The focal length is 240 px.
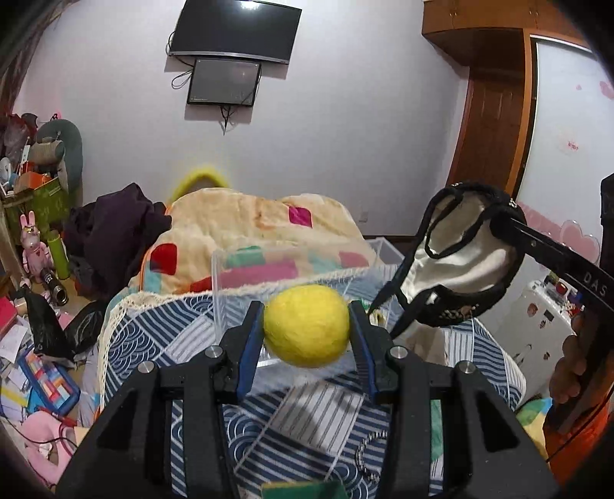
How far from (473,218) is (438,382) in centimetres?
12.8

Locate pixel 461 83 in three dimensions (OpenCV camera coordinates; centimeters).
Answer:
(156.6, -167.8, 157.1)

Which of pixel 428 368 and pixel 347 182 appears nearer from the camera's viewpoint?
pixel 428 368

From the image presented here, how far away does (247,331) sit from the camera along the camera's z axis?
9.2 centimetres

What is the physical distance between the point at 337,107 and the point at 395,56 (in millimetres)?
729

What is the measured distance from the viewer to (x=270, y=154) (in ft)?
4.717

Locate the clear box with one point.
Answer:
[230,276]

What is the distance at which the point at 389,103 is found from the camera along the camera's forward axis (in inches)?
59.25

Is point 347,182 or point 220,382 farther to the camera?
point 347,182

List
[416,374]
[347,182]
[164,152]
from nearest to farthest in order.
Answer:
[416,374], [164,152], [347,182]

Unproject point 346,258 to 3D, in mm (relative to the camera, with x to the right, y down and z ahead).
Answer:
(59, 15, 354)

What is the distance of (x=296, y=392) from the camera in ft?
0.692

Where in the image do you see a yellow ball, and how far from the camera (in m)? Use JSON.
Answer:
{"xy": [306, 326], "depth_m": 0.102}

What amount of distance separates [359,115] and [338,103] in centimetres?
19.3

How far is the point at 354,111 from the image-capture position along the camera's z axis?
1.465m

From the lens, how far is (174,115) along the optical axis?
1.076 m

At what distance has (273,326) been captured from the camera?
0.348 feet

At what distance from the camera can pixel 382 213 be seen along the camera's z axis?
2043 millimetres

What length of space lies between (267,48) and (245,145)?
652 millimetres
